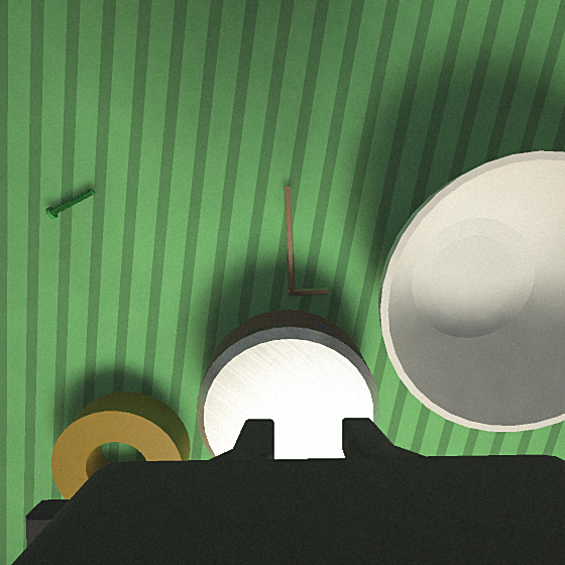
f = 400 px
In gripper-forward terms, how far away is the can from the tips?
4.8 centimeters.

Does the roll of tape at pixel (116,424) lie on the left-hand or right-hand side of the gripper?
Left.

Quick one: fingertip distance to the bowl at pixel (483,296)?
12.6 centimeters.

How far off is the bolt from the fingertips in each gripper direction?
Left by 10.8 centimeters, up by 8.4 centimeters, forward by 6.3 centimeters.

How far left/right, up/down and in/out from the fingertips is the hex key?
Left by 0.3 centimeters, up by 6.2 centimeters, forward by 6.9 centimeters.

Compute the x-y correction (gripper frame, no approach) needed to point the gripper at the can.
Left by 0.6 centimeters, up by 0.3 centimeters.

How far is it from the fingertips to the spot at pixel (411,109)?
15.0 centimeters.

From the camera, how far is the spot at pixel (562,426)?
22.3 centimeters.

